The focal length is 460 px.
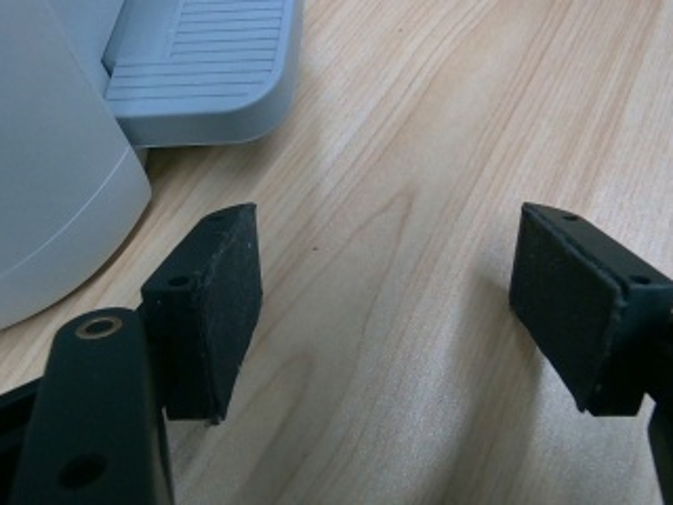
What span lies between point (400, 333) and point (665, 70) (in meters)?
0.12

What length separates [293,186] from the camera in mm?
121

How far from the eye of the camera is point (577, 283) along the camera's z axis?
0.236ft

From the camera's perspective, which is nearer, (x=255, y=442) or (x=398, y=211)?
(x=255, y=442)

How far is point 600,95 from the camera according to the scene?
0.430 feet

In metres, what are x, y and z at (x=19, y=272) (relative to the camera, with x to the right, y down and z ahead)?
(-0.060, 0.004, 0.089)

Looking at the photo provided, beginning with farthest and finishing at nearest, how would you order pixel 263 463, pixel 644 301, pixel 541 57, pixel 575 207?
pixel 541 57, pixel 575 207, pixel 263 463, pixel 644 301

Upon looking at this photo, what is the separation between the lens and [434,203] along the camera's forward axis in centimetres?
11.7

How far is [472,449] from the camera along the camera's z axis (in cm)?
9.1

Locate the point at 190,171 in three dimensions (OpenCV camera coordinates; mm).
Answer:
(-39, -22, 124)

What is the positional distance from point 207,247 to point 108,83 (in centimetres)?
4.9

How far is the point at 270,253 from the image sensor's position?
11.3cm

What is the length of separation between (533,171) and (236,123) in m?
0.08

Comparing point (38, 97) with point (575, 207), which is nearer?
point (38, 97)

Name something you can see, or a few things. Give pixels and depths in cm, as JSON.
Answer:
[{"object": "grey pedal", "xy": [196, 64], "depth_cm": 10.0}]

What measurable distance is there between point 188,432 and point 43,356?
0.04 m

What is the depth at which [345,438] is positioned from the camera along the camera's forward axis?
9.3 centimetres

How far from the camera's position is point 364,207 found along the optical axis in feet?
0.39
